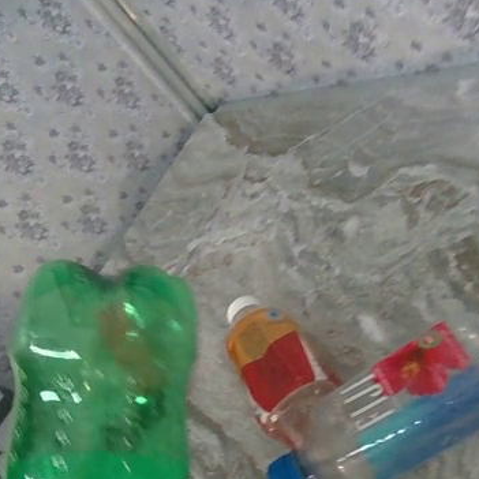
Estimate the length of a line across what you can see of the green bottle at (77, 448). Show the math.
Actual size: about 5.6 cm
Opposite edges: (9, 444), (189, 455)
Size in the image = sqrt((189 - 9)^2 + (455 - 444)^2) = 180 px
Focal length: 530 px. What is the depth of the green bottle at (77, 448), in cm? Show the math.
Distance = focal length * actual size / size in the image = 530 * 5.6 / 180 = 16.5 cm
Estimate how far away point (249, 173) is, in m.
0.618
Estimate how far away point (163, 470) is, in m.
0.160
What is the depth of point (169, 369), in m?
0.165
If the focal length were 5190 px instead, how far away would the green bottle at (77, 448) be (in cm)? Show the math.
Distance = focal length * actual size / size in the image = 5190 * 5.6 / 180 = 161.5 cm
